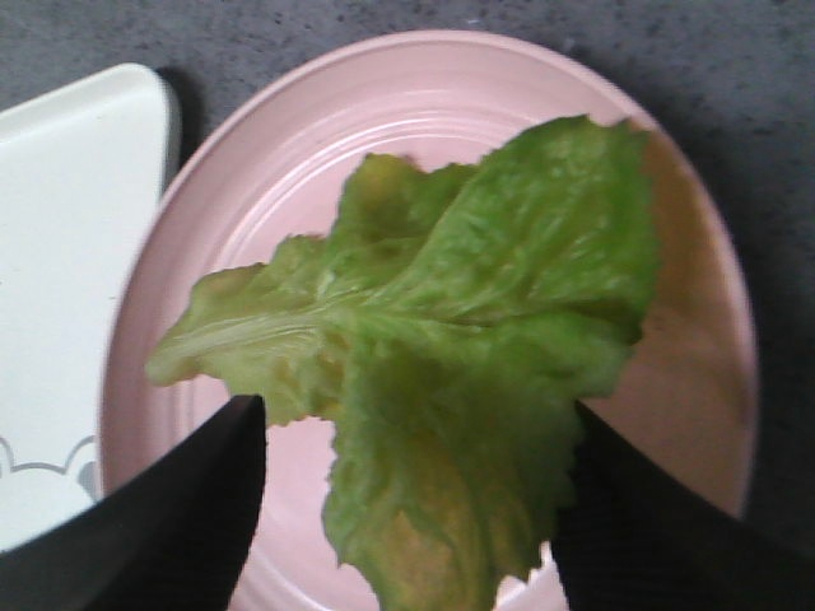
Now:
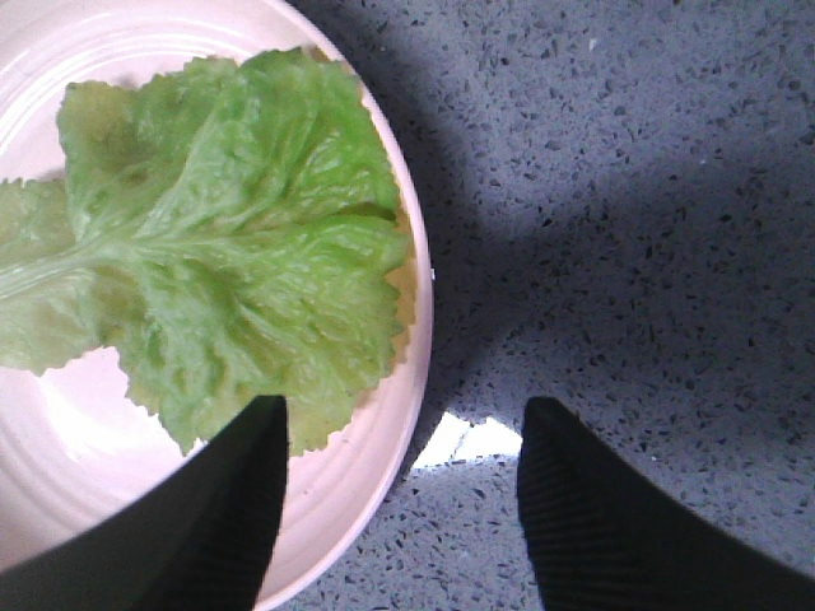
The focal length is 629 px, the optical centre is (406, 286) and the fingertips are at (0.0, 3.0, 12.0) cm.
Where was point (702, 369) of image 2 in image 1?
out of view
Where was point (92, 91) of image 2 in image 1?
[385, 163]
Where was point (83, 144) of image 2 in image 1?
[355, 209]
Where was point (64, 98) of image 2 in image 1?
[358, 165]
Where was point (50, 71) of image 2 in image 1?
[349, 137]
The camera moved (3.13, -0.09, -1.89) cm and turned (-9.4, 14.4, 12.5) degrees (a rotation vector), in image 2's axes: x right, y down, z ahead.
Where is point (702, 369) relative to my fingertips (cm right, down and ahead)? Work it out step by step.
In image 1: out of view, so can't triangulate
Estimated depth ≈ 17.0 cm
Right of the camera = (x - centre x) × depth / focal length = (702 - 406) × 17.0 / 629 = 8.0 cm
Down from the camera = (y - centre y) × depth / focal length = (369 - 286) × 17.0 / 629 = 2.2 cm
Offset = (right, down, depth) - fingertips = (8.0, 2.2, 17.0) - (0.0, 3.0, 12.0) = (8.0, -0.8, 5.0) cm
Between the fingers? no
